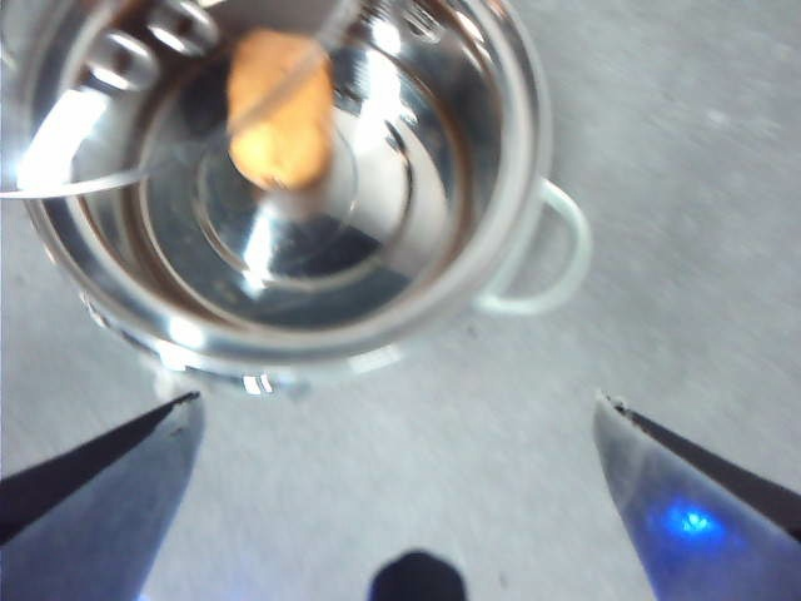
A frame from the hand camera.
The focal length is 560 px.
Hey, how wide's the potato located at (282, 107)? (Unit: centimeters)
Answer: I'd put it at 5.2 centimeters.
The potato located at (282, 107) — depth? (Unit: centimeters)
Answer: Roughly 27.5 centimeters.
